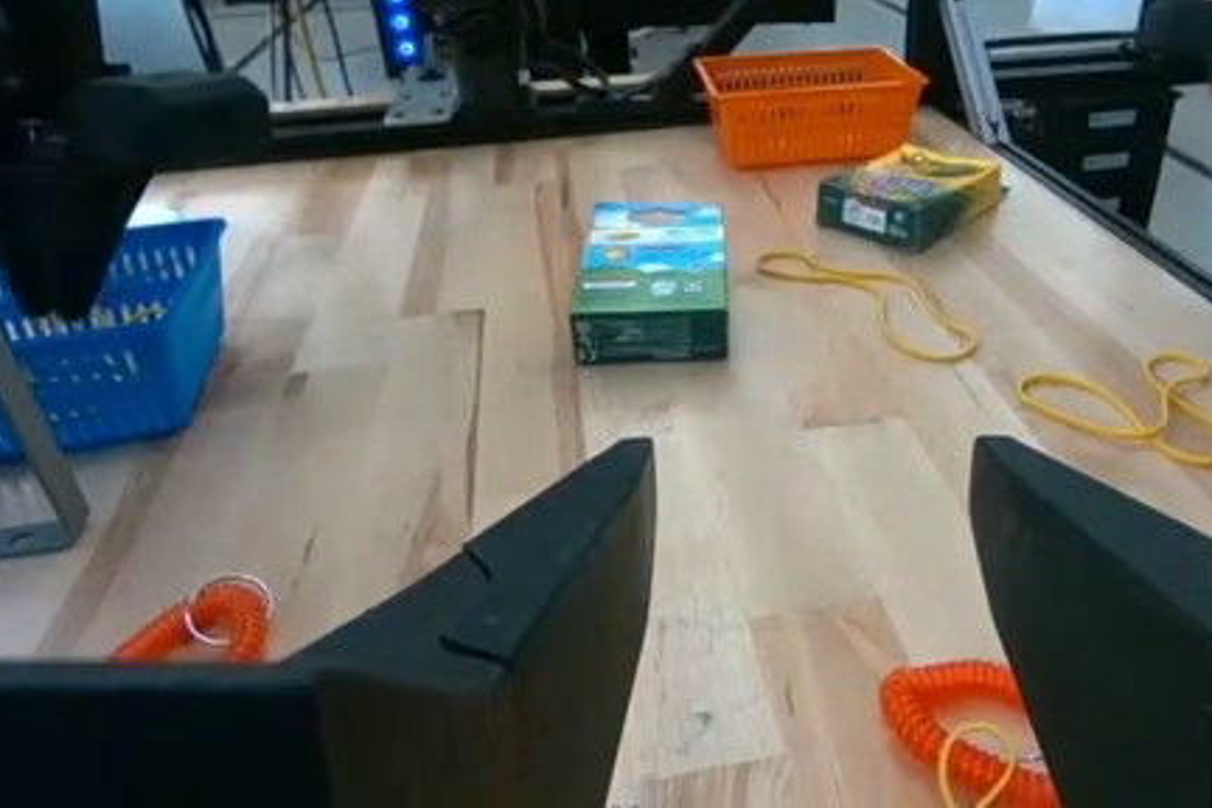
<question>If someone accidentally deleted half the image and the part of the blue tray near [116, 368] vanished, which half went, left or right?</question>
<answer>Left</answer>
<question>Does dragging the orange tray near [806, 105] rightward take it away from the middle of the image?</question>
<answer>Yes</answer>
